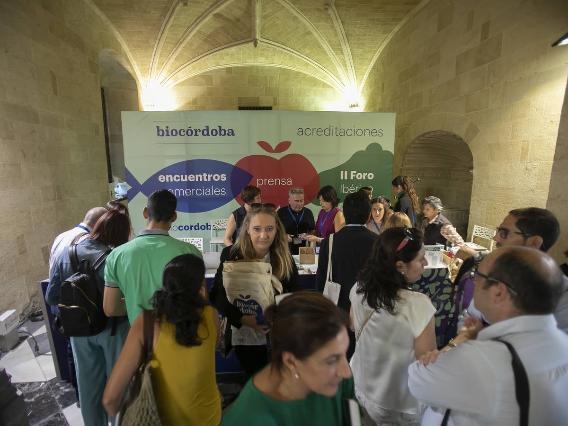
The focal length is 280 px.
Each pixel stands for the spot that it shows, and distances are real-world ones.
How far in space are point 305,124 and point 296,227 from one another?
91.6 inches

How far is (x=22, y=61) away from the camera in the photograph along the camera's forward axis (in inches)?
153

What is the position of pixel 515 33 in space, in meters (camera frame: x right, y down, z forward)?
(3.46, -2.69, 4.23)

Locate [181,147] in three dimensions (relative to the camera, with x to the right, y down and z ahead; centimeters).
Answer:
(-183, -116, 488)

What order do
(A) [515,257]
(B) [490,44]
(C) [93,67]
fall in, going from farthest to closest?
1. (C) [93,67]
2. (B) [490,44]
3. (A) [515,257]

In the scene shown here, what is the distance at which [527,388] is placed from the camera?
0.88 metres

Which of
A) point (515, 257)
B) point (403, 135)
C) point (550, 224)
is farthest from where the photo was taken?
point (403, 135)

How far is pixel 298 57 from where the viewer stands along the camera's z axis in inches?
381

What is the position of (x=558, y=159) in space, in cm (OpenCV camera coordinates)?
(286, -56, 296)

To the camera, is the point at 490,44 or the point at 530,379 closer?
the point at 530,379

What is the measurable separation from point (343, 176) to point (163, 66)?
24.4 feet

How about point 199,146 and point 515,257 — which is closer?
point 515,257

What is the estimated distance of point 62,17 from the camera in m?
4.89

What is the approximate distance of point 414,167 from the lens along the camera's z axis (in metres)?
8.67

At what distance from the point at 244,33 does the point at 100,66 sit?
4386 millimetres

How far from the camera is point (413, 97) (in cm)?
673

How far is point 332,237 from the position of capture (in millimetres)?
2238

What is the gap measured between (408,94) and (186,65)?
7.24 m

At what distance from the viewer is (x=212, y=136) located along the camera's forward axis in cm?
494

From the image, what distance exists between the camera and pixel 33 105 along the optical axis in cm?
412

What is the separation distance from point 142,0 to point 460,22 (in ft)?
23.1

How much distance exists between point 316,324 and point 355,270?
53.2 inches

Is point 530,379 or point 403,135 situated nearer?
point 530,379
